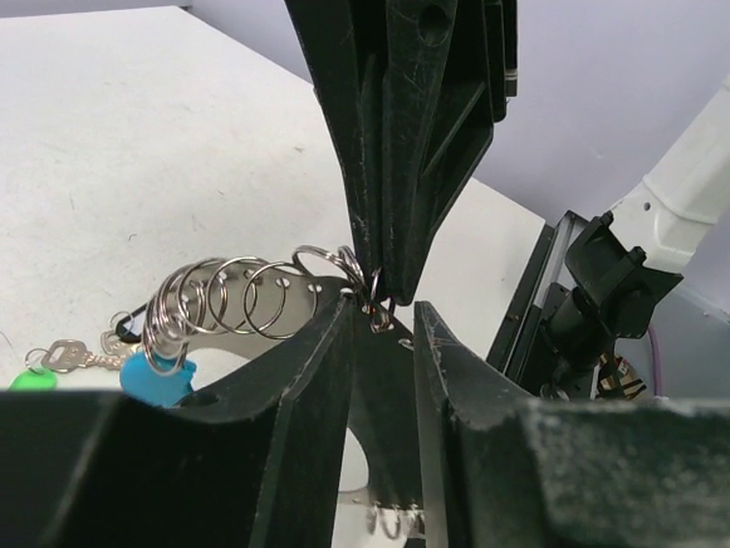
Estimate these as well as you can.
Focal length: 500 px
### How much space is there between your fingertips and the green tag in centimeters? Reply in plain English.
Roughly 27.6cm.

### how much further does the gripper need to advance to be level with the silver key located at 65,356
Measure in centimeters. Reply in plain English.
Approximately 6.7cm.

### Exercise: find the lateral displacement from the fingertips to the silver key located at 65,356. Measure in centimeters. Reply in plain English.
21.7cm to the left or so.

